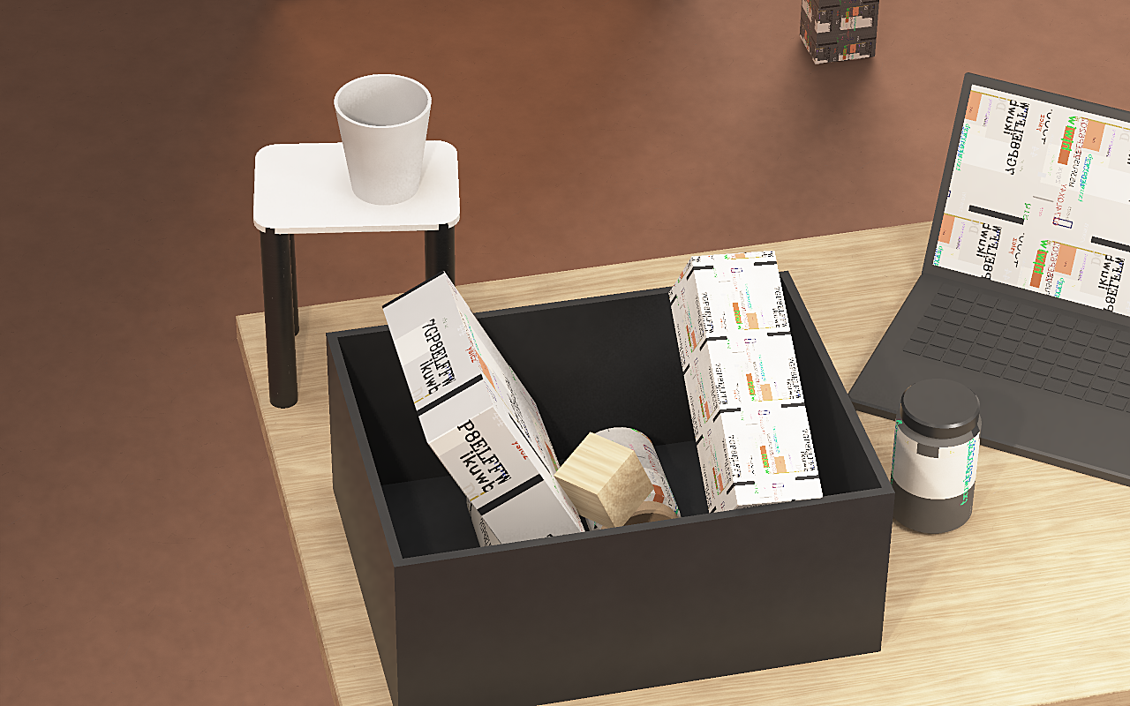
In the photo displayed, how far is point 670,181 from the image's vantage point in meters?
4.843

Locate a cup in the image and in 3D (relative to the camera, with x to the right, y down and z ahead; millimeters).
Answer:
(383, 135), at (-153, -183, 2819)

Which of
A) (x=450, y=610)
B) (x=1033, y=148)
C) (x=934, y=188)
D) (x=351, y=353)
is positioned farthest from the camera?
(x=934, y=188)

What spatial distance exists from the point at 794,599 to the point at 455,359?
1.092 ft

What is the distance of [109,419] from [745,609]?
189.3 cm

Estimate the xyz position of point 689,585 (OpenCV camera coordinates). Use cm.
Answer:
(9.8, 18.3, 263.5)

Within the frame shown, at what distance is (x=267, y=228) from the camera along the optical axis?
9.356 ft

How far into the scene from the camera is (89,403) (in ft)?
14.528

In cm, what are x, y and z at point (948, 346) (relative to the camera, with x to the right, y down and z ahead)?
(34.8, -0.6, 303.2)

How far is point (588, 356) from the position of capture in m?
2.851

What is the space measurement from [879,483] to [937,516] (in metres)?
0.205

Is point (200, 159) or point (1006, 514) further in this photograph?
point (200, 159)

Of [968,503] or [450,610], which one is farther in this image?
[968,503]

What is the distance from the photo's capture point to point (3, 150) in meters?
4.891

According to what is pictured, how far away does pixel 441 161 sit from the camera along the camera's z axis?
9.614 feet

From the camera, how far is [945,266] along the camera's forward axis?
3.111 metres

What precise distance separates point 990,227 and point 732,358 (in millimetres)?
527

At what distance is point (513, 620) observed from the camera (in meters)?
2.614

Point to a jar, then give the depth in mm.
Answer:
[935, 455], 2785 mm
